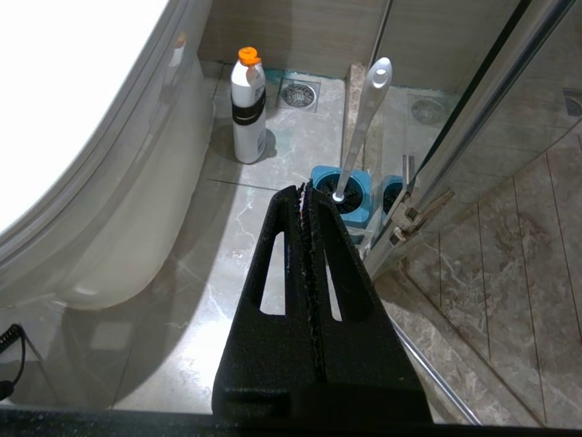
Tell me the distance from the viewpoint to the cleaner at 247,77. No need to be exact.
64 cm
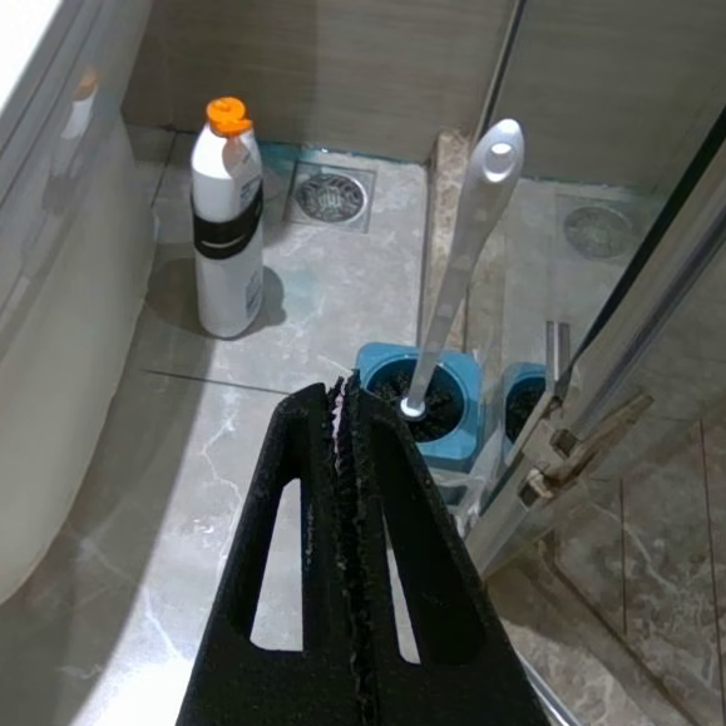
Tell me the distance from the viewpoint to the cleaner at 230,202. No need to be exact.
67 cm
